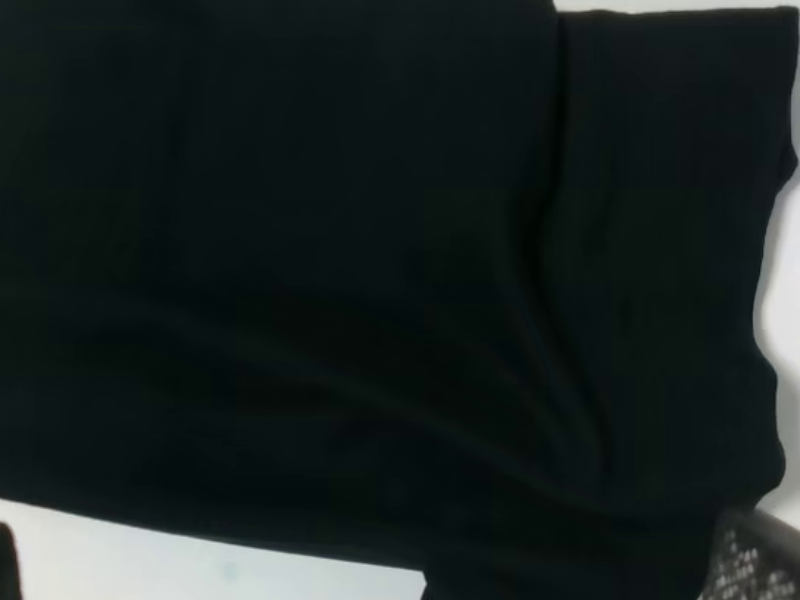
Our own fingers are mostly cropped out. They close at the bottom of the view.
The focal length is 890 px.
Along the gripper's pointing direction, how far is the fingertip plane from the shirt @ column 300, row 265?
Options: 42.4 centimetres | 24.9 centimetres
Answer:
24.9 centimetres
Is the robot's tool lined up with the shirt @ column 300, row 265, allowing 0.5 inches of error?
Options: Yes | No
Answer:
No
